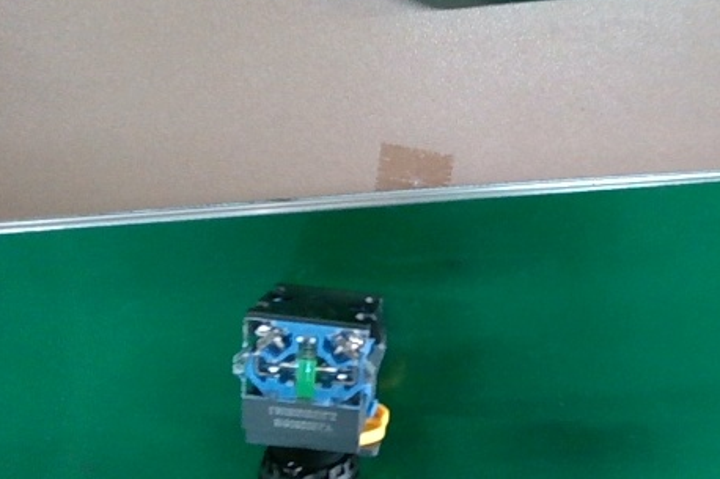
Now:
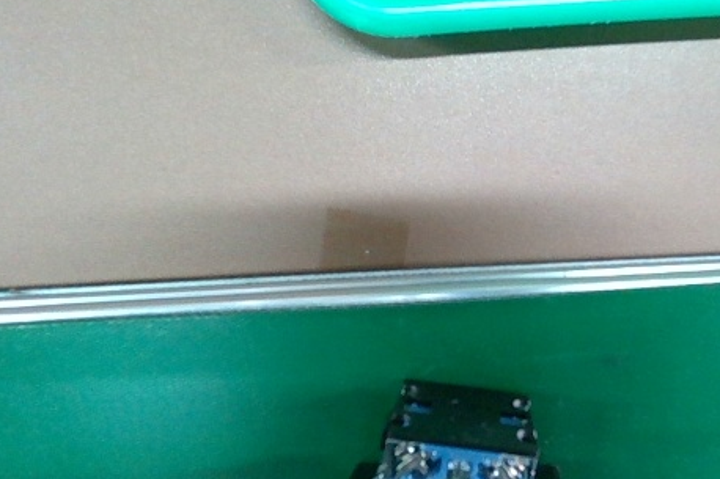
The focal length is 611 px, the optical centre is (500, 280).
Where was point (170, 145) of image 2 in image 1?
[244, 90]
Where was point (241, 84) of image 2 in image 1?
[305, 34]
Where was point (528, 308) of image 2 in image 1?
[563, 205]
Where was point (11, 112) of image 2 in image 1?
[110, 64]
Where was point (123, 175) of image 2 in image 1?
[204, 117]
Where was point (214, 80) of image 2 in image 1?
[282, 32]
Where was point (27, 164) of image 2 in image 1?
[122, 109]
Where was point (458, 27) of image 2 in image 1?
out of view
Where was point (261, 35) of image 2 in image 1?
out of view
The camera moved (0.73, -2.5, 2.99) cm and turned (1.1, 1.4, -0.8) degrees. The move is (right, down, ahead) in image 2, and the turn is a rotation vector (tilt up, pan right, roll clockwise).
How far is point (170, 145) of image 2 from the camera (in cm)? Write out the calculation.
Match in image 1: (244, 90)
Lens distortion: small
With the camera's turn undone = (244, 90) rotated by (-1.1, -1.4, 0.8) degrees = (230, 97)
Parallax in x = 230 - 170 = 60 px
Pixels from centre = 230 - 500 = -270 px
Depth = (focal length * move right - pixels from centre * move ahead) / parallax = (611 * 0.73 - (-270) * 2.99) / 60 = (446.03 - (-807.3)) / 60 = 1253.33 / 60 = 20.9 cm
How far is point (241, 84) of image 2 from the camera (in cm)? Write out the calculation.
Match in image 1: (305, 34)
Lens distortion: small
With the camera's turn undone = (305, 34) rotated by (-1.1, -1.4, 0.8) degrees = (293, 43)
Parallax in x = 293 - 241 = 52 px
Pixels from centre = 293 - 500 = -207 px
Depth = (focal length * move right - pixels from centre * move ahead) / parallax = (611 * 0.73 - (-207) * 2.99) / 52 = (446.03 - (-618.93)) / 52 = 1064.96 / 52 = 20.5 cm
